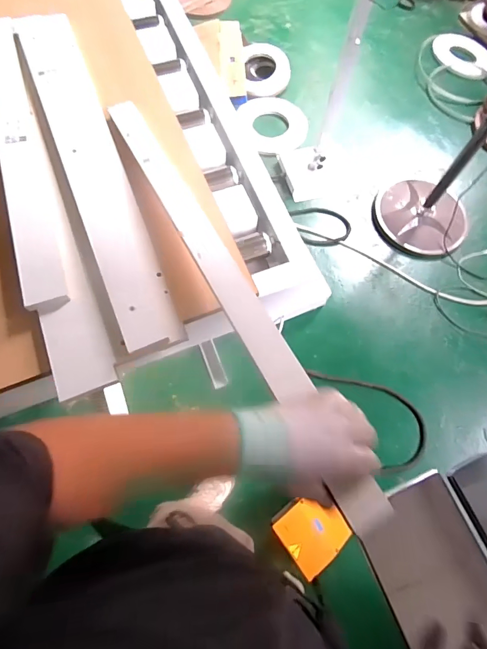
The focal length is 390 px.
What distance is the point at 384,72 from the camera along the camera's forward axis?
7.137 feet

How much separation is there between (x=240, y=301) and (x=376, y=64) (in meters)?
2.38

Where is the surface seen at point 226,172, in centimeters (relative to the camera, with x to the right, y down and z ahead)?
(-3.2, -30.1, 75.0)

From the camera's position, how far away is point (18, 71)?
0.74 metres

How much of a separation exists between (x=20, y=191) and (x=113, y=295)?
257 millimetres

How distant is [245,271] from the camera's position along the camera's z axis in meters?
0.63

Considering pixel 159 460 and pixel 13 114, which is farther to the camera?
pixel 13 114

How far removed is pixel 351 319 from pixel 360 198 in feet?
1.99

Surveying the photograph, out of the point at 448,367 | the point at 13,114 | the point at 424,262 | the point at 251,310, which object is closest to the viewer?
the point at 251,310

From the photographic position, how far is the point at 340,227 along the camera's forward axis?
177.4 centimetres

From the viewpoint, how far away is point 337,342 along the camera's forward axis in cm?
163.7

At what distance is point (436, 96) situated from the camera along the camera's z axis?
6.719 ft

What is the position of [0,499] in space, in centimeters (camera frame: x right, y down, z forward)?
(-15.6, 11.1, 27.0)

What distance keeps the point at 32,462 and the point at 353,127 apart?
95.17 inches

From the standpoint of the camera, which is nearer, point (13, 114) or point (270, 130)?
point (13, 114)

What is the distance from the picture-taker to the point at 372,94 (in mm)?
2168

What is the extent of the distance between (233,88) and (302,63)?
518 mm

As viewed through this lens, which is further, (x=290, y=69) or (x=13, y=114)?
(x=290, y=69)

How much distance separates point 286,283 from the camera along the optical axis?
1.56 meters

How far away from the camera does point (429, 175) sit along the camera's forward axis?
1.86 meters

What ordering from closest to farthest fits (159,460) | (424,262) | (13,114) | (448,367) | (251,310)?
(159,460)
(251,310)
(13,114)
(448,367)
(424,262)

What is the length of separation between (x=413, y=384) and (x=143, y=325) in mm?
1350

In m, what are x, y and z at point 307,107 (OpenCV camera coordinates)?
(0.349, -1.176, 2.011)
